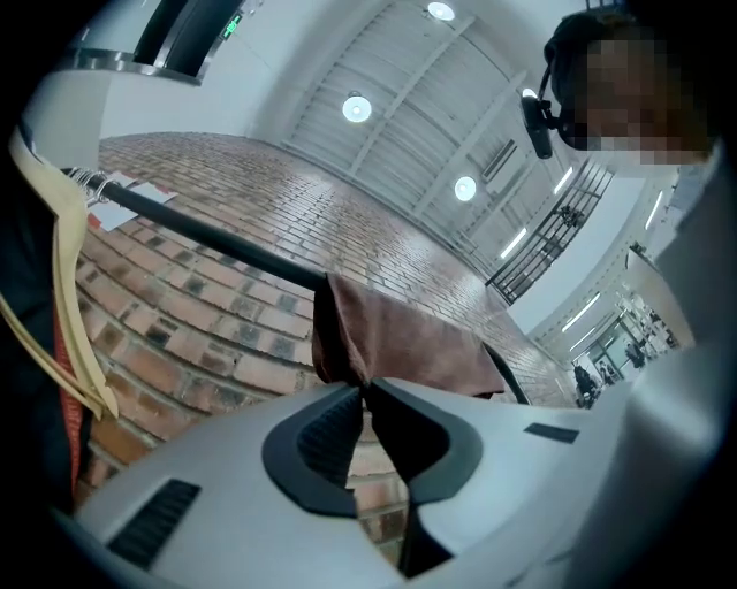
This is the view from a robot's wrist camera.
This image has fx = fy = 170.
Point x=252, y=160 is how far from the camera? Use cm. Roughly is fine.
111 cm
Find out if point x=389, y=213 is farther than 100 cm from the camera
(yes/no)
yes
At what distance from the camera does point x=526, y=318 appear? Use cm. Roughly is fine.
244 cm
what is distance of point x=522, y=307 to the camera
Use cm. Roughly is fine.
256 cm
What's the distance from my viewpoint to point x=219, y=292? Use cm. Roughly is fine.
30 cm
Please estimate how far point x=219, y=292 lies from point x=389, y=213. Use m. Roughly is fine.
2.81 m
